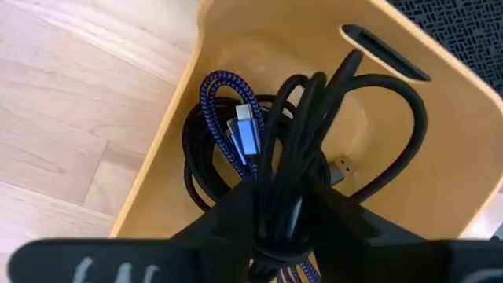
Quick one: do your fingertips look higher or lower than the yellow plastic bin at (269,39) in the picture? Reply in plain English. In the picture, the fingertips appear lower than the yellow plastic bin at (269,39).
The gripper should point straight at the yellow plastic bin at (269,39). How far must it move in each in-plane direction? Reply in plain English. Move the gripper 0.1 cm to the left and 6.0 cm up.
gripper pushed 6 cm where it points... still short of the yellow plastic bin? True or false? False
